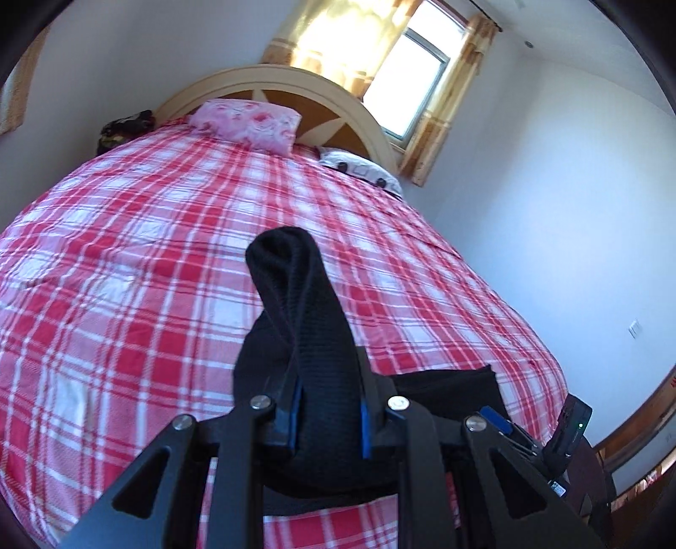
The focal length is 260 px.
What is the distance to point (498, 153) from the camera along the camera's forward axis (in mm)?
1720

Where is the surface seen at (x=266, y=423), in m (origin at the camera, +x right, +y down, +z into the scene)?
(-0.020, 0.042, 0.072)

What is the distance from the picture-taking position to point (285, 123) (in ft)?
3.63

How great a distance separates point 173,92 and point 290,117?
92.1cm

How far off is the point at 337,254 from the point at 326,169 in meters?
0.90

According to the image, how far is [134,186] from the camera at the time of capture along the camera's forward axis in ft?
1.42

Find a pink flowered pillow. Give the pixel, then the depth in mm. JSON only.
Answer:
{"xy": [245, 124], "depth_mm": 1013}

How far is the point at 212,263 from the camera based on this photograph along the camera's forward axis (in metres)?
0.37

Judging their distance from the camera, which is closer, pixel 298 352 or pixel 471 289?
pixel 298 352

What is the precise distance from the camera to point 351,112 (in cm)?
150.0

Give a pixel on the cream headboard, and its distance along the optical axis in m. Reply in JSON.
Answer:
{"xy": [295, 80], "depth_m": 1.265}

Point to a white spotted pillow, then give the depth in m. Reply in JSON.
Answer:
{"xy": [359, 170], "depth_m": 1.459}

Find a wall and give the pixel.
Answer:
(570, 211)

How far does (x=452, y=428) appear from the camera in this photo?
69 millimetres

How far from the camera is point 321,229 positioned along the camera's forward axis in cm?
64.2

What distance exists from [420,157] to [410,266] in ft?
5.13

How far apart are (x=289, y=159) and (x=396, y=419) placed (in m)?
1.27

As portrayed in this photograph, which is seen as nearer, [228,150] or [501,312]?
[501,312]

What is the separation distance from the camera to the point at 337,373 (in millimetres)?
93

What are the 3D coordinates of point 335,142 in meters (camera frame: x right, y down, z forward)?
(0.044, -1.052, 1.639)

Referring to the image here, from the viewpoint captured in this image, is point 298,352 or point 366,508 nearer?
point 298,352
